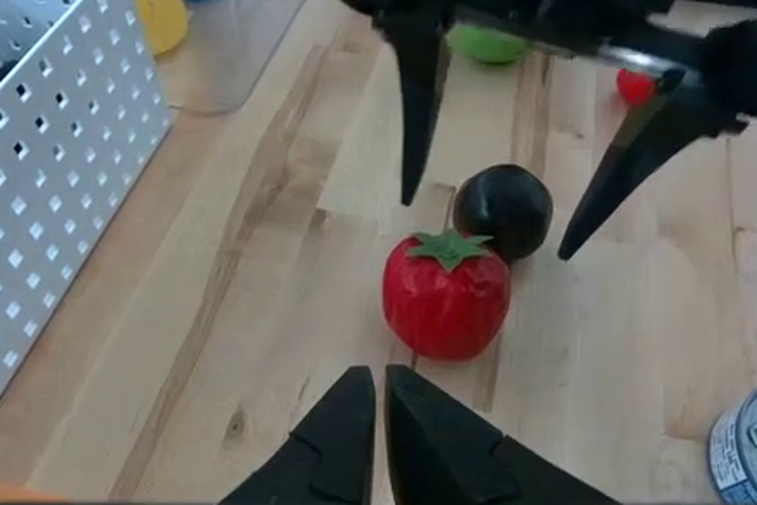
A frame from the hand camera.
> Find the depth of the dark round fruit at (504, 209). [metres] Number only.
0.312
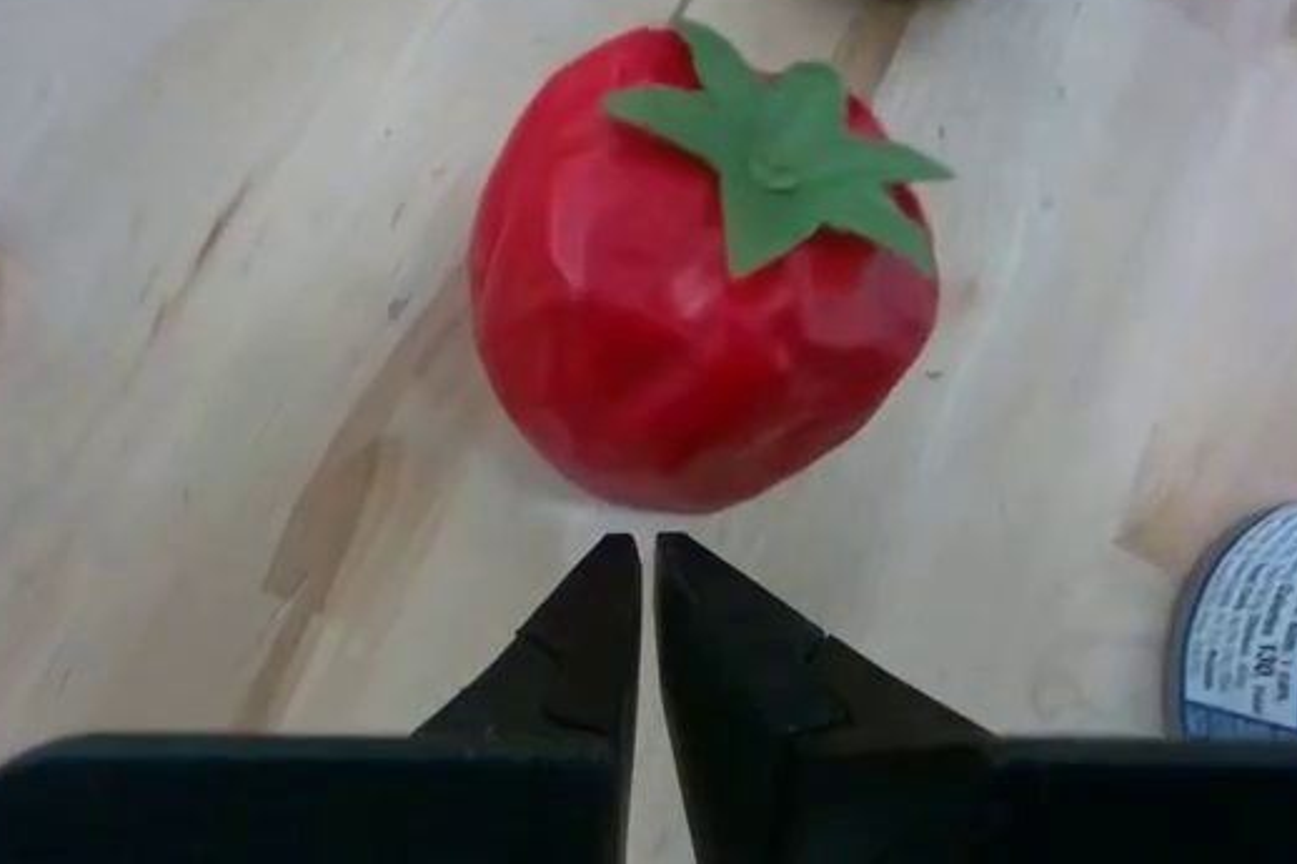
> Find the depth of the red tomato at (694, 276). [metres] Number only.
0.088
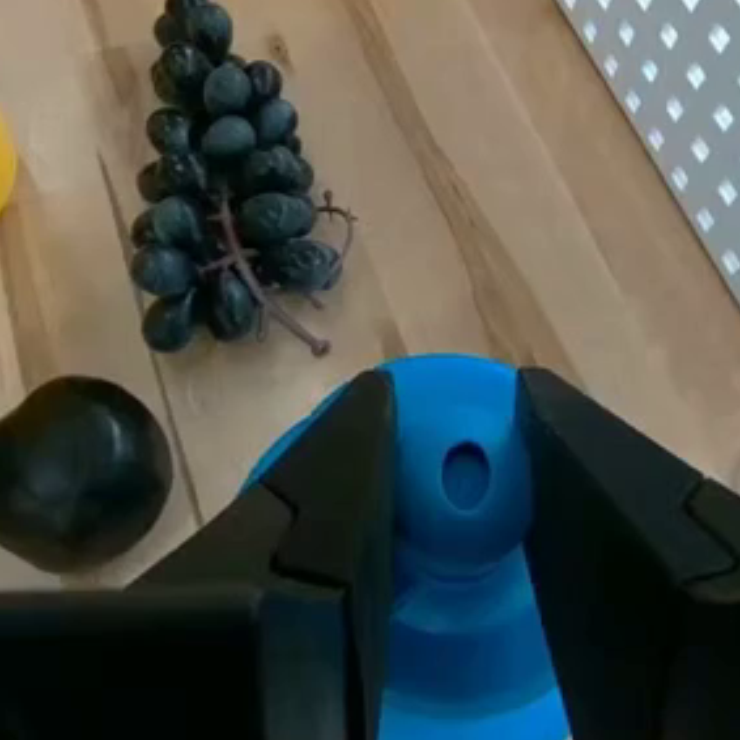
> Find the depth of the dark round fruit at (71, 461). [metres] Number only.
0.235
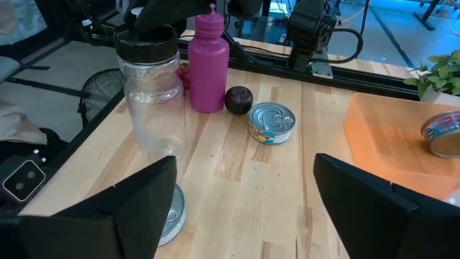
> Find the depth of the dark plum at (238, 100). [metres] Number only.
0.447
